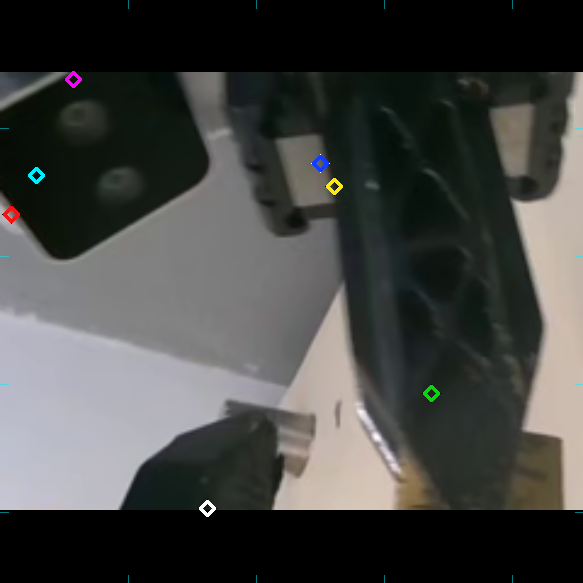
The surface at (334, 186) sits 5.3 inches from the camera.
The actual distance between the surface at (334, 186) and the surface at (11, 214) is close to 2.8 inches.
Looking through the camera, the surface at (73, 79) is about 6.0 inches away.
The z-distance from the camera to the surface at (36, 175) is 6.3 inches.
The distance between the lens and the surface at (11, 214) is 6.7 inches.
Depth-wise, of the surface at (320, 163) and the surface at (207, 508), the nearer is the surface at (207, 508).
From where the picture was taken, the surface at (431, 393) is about 4.2 inches away.
